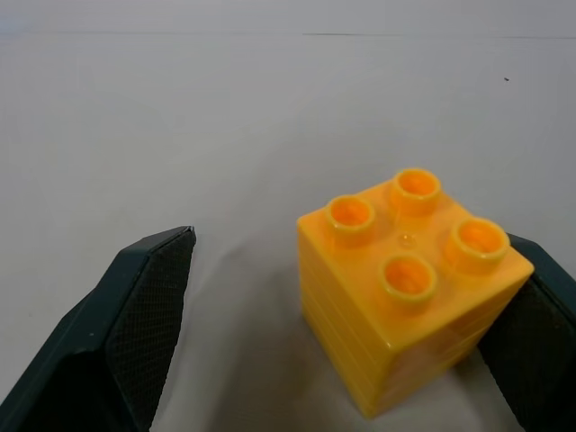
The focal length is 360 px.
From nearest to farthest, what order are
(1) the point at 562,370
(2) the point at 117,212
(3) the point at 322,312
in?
(1) the point at 562,370
(3) the point at 322,312
(2) the point at 117,212

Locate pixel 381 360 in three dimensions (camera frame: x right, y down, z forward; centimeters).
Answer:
(1.7, 2.6, 6.5)

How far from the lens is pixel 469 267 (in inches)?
2.61

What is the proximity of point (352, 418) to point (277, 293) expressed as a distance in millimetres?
38

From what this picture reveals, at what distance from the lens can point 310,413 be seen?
8.4 cm

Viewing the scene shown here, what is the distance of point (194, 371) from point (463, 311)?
2.55 inches

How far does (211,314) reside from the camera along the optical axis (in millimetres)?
100

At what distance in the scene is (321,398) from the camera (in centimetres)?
8.6

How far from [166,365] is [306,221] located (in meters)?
0.043

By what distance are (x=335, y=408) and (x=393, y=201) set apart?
5.1cm

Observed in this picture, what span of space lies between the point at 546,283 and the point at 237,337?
0.072 m

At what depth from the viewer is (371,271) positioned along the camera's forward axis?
0.069 metres

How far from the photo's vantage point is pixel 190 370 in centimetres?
8.9

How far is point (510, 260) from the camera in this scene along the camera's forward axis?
0.066 m

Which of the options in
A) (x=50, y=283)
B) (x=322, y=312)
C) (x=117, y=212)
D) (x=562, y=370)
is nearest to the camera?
(x=562, y=370)

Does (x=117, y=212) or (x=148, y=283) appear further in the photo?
(x=117, y=212)

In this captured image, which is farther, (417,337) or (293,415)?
(293,415)

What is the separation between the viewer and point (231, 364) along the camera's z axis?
0.091 meters

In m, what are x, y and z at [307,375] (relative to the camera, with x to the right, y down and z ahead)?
(0.005, 0.040, 0.089)

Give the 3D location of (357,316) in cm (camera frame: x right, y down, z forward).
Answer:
(1.3, 1.9, 6.7)

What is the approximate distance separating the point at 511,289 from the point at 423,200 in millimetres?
24

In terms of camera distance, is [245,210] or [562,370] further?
[245,210]

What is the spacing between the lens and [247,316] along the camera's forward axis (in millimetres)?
100
